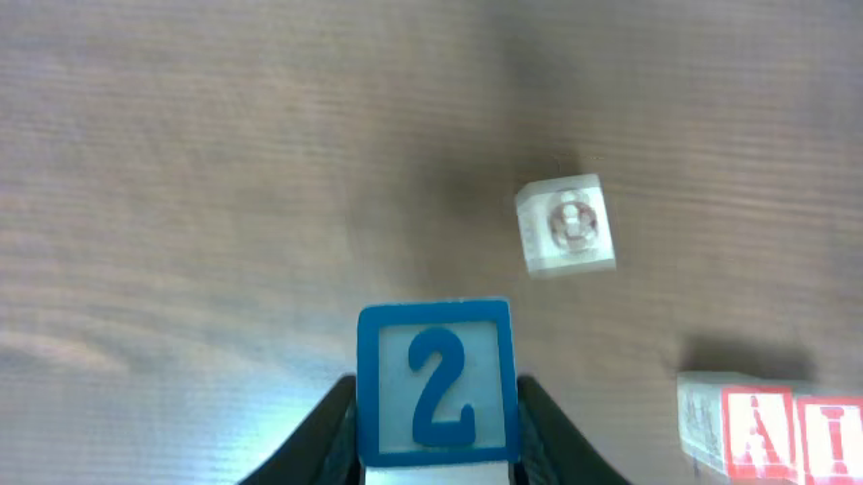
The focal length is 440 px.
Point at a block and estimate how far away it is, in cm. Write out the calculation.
Pixel: (436, 363)
Edges: (358, 386), (515, 379)
Size in the image = √((515 - 358)² + (386 - 379)²) = 157 px
Actual size ≈ 2.9 cm
Depth = focal length × actual size / size in the image = 440 × 2.9 / 157 = 8.1 cm
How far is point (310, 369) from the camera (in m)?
0.195
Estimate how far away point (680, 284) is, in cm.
20.6
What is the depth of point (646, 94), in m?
0.217
